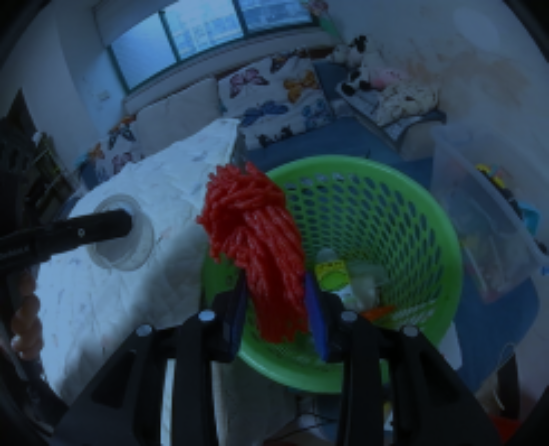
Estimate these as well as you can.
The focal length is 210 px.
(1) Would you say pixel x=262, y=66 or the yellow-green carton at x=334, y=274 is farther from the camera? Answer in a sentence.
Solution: That would be pixel x=262, y=66.
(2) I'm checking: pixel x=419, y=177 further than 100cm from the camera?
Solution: No.
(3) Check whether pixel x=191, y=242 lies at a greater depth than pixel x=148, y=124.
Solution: No.
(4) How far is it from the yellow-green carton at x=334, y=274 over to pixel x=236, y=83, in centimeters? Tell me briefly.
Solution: Just about 107.1cm.
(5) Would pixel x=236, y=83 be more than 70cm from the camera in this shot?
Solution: Yes.
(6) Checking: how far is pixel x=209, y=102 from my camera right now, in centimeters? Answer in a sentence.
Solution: Its depth is about 98.4cm.
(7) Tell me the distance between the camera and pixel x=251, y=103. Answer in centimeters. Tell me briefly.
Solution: Roughly 98.2cm from the viewpoint.
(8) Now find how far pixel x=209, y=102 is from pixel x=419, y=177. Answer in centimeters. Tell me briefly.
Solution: Just about 106.8cm.
